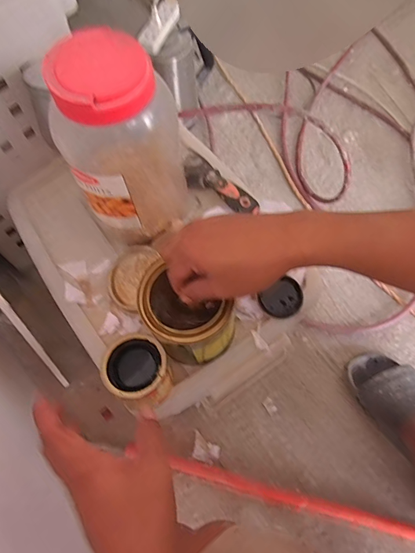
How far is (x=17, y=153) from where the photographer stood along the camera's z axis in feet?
2.06

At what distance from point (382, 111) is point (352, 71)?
18.2 cm

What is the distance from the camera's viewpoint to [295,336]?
79.3 centimetres

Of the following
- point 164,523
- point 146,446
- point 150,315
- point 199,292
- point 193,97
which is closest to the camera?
point 164,523

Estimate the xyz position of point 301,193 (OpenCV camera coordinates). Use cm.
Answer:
(22.8, -20.0, 93.9)

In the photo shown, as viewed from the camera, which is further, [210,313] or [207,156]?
[207,156]

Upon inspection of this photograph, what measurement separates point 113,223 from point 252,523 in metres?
0.54

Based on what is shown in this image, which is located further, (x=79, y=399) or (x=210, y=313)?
(x=79, y=399)

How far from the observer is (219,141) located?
1.02m

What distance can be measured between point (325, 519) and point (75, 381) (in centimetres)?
51.4

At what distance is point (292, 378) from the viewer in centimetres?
76.3

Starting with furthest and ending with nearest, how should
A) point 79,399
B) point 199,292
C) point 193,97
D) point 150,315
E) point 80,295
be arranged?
point 193,97, point 79,399, point 80,295, point 150,315, point 199,292

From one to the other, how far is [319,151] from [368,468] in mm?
732

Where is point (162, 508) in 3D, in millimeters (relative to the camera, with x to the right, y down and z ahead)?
(-33, 167, 280)

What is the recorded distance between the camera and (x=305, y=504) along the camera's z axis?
2.146ft

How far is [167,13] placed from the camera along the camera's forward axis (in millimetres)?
835

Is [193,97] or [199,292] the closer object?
[199,292]

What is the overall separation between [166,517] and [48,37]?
0.59 metres

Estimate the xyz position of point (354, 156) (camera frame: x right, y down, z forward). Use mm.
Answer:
(375, -305, 989)

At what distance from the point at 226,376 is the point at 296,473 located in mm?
305

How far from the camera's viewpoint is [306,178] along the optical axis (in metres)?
0.96

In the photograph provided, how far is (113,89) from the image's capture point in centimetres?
37.7

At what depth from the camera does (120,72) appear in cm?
38.3
